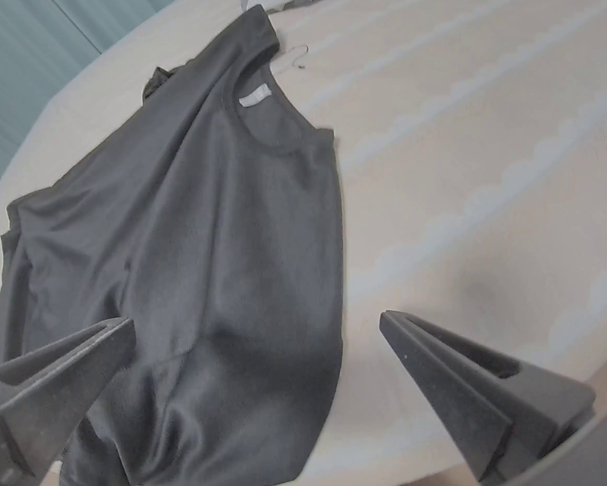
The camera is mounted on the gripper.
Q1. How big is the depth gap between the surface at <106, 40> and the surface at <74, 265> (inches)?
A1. about 29.5 inches

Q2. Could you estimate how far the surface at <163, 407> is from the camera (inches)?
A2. about 5.4 inches

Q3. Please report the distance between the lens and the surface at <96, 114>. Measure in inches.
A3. about 15.4 inches

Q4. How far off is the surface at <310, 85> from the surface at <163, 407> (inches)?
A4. about 10.5 inches

